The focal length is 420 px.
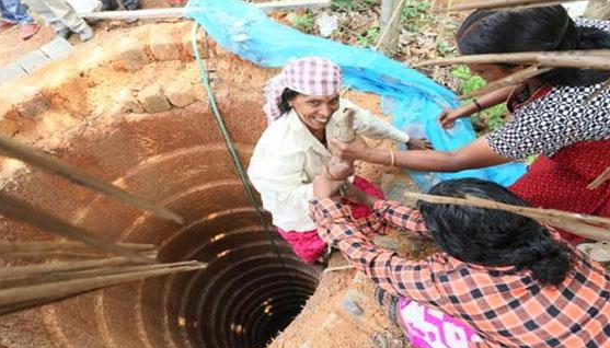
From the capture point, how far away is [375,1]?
4.14m

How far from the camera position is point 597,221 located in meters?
0.62

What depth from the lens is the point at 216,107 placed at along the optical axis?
372 cm

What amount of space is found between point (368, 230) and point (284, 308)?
5.32m

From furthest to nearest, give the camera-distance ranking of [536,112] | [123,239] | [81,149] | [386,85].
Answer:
1. [123,239]
2. [81,149]
3. [386,85]
4. [536,112]

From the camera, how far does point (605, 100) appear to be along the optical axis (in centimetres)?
158

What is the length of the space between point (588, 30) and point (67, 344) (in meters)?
3.96

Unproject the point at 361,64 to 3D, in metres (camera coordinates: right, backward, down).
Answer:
(0.43, -3.20, -0.83)

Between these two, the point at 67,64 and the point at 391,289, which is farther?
the point at 67,64

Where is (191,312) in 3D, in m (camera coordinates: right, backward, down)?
(-1.57, -5.68, 1.91)

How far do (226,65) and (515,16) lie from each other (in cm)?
275

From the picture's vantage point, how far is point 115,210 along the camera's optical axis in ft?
14.5

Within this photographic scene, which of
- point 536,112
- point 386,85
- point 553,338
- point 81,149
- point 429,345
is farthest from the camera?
point 81,149

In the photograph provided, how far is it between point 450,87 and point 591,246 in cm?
157

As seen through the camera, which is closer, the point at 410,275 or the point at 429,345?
the point at 410,275

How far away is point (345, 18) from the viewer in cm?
399

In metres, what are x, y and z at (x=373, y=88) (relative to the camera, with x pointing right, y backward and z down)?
(0.54, -3.32, -0.68)

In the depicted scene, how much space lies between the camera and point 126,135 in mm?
4074

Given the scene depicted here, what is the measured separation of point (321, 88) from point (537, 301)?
133cm

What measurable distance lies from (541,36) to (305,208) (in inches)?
57.5

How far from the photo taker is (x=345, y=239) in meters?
1.92

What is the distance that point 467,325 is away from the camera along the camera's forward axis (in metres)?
1.73

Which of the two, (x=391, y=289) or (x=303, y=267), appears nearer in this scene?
(x=391, y=289)
